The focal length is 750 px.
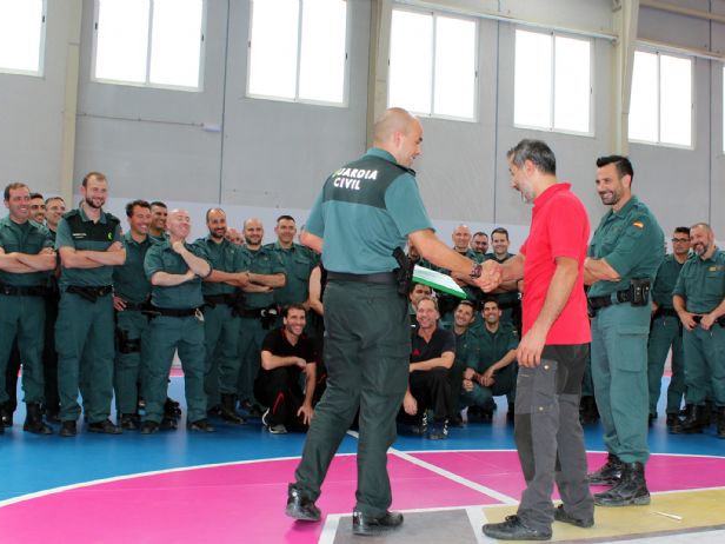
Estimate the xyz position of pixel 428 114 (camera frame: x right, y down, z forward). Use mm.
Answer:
(1303, -3078, 14766)

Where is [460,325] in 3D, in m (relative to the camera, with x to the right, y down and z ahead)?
(1.09, 0.60, 8.39)

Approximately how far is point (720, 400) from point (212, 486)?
5383mm

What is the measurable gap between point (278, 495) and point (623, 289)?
2.50m

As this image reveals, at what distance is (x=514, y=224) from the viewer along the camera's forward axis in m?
15.3

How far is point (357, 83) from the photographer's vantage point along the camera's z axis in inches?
558

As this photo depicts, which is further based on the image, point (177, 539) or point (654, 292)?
point (654, 292)

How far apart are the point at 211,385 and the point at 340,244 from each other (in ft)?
14.5

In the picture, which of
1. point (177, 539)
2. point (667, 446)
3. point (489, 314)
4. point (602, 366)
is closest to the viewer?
point (177, 539)

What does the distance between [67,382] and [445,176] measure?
31.7 feet

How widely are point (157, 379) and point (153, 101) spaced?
7.50 meters

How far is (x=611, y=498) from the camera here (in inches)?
176

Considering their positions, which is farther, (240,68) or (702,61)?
(702,61)

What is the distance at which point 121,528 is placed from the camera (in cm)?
381

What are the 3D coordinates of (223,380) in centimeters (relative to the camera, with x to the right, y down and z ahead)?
(-144, 112, 778)

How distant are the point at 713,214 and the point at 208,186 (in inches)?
434

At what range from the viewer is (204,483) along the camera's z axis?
4885 mm

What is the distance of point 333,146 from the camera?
1411 centimetres

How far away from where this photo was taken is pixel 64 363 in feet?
21.3

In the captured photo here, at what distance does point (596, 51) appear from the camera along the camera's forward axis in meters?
15.9

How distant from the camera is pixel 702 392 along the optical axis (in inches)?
313

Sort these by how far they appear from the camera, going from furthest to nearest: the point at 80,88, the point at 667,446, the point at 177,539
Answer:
the point at 80,88 → the point at 667,446 → the point at 177,539

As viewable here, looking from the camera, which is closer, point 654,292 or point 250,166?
point 654,292
